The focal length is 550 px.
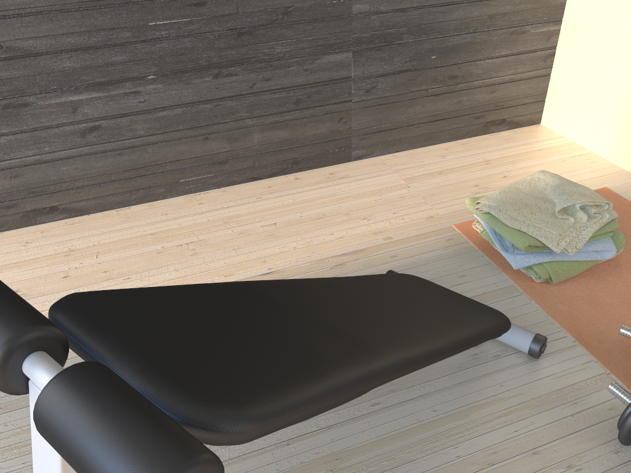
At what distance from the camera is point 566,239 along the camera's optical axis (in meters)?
1.68

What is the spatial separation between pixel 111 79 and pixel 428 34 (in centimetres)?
128

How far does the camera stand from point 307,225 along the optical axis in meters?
2.06

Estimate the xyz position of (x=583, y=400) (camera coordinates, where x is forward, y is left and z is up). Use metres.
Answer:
(1.37, -0.67, -0.41)

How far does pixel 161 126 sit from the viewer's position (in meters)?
2.10

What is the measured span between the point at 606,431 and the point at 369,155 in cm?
153

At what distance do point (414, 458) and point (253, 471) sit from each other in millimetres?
367

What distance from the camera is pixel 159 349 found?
2.10 ft

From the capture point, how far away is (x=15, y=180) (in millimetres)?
2013

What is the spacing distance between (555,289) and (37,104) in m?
1.84

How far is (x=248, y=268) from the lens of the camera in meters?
1.86

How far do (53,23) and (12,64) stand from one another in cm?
20

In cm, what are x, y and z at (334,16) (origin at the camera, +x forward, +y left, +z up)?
(211, -7, 85)

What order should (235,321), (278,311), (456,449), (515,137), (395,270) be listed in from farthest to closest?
(515,137)
(395,270)
(456,449)
(278,311)
(235,321)

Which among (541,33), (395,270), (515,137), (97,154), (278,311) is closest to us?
(278,311)

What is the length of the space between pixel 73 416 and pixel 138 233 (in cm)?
166

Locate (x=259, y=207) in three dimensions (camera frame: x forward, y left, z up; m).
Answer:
(2.19, 0.22, 0.12)

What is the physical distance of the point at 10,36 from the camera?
177 cm

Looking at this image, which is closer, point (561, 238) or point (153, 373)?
point (153, 373)

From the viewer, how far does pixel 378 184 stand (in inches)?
90.8

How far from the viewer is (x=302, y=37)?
211 centimetres

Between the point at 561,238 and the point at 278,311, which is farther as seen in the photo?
the point at 561,238

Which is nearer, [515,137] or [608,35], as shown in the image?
[608,35]
